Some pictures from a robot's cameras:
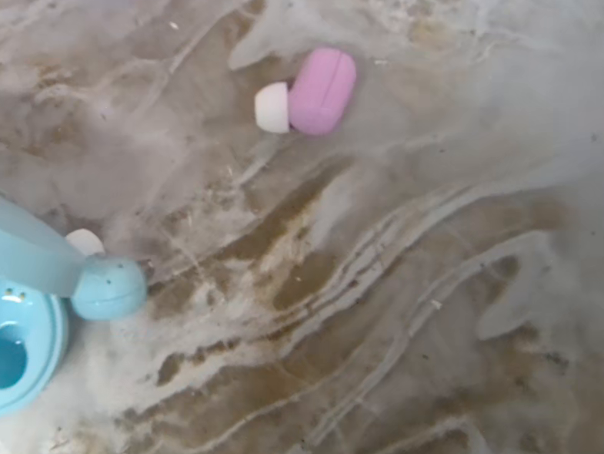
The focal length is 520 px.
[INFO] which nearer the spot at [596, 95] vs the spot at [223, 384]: spot at [223, 384]
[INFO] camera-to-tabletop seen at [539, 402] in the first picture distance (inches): 6.1
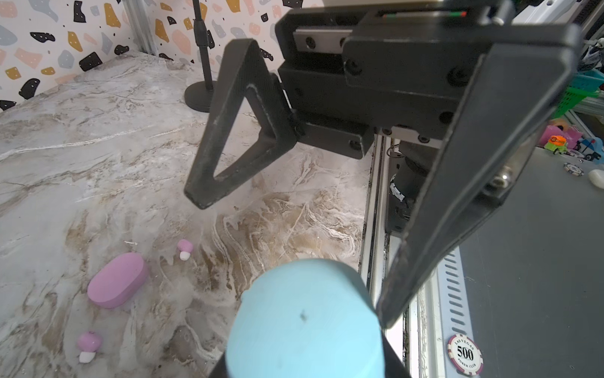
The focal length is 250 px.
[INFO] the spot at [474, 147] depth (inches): 2.7
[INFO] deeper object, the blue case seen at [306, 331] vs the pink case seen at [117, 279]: pink case
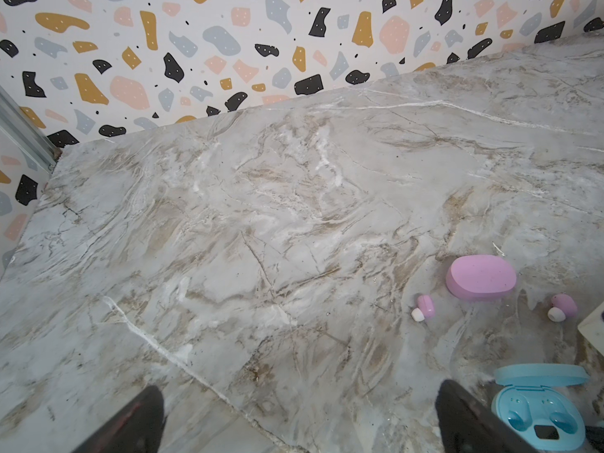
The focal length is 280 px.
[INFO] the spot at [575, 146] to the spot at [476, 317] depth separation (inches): 5.0
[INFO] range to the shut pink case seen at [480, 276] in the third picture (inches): 10.6
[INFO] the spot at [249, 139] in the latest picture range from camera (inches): 19.1
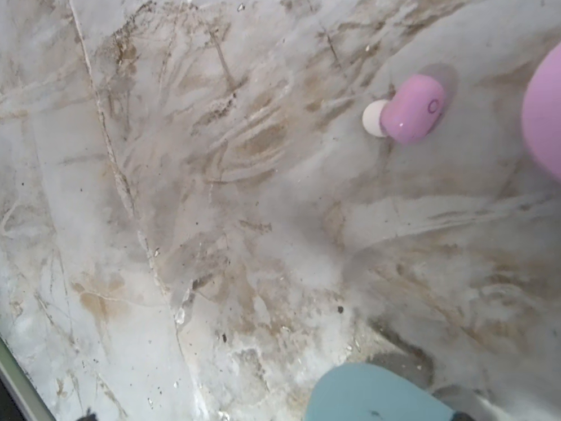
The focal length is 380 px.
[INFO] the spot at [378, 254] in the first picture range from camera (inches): 5.9
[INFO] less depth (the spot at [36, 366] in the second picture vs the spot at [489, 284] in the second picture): spot at [36, 366] in the second picture
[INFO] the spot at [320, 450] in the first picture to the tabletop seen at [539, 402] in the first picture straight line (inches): 2.2
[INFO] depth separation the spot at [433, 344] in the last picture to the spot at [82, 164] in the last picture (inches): 4.5
